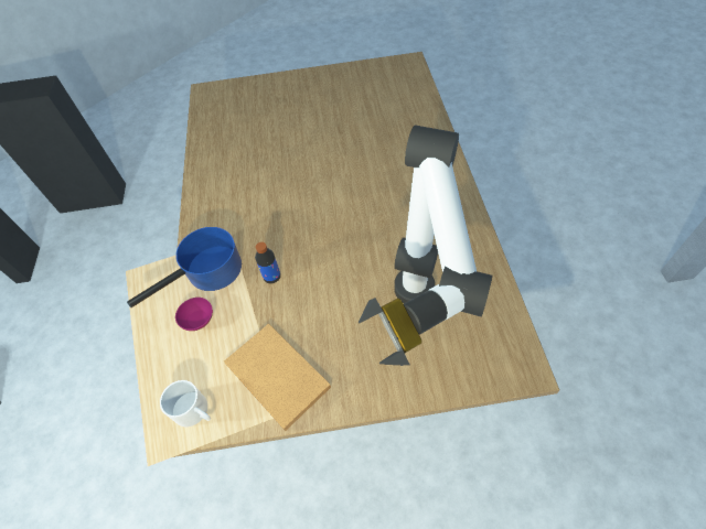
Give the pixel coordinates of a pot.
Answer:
[202,259]

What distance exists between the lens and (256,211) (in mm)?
1578

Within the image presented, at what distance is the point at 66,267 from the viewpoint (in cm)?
247.8

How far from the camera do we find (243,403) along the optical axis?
1209 mm

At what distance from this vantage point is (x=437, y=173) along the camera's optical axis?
0.977m

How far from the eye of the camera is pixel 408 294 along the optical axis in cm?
131.9

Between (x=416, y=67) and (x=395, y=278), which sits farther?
(x=416, y=67)

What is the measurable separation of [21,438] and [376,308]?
1907mm

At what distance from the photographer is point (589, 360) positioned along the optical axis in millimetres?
2016

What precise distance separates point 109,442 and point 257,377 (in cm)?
113.2

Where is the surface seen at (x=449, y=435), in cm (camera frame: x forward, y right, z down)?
(187.9, 38.0, 67.6)

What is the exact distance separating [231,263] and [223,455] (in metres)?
0.935

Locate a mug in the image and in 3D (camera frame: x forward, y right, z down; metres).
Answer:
(182,401), at (1.218, -0.435, 0.351)

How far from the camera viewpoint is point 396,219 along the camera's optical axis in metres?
1.519

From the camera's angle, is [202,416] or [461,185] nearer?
[202,416]

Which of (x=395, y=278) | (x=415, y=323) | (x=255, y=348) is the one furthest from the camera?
(x=395, y=278)

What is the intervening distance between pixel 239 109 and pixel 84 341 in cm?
130.5

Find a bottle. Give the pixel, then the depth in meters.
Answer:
[267,263], 1.329 meters

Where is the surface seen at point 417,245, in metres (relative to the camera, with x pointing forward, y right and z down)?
(1.166, 0.158, -0.047)

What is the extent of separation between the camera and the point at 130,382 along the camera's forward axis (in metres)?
2.090

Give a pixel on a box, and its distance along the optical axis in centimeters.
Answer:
(277,376), 122.0 centimeters
